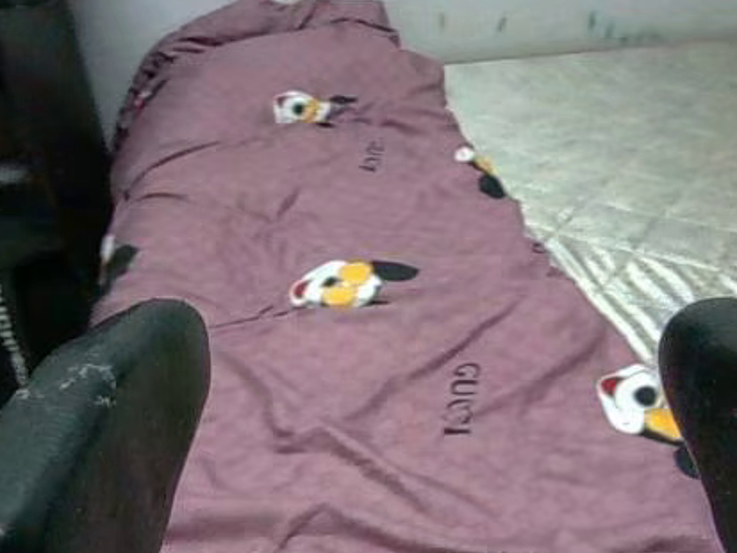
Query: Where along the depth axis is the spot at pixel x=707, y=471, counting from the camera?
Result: approx. 9 centimetres
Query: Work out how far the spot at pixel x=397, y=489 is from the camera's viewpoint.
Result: approx. 51 centimetres
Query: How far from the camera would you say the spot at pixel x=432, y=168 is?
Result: approx. 93 centimetres
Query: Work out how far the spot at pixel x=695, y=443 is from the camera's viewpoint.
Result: approx. 9 centimetres
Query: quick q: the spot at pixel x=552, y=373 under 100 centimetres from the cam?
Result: yes
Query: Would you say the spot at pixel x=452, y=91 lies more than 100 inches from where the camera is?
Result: no
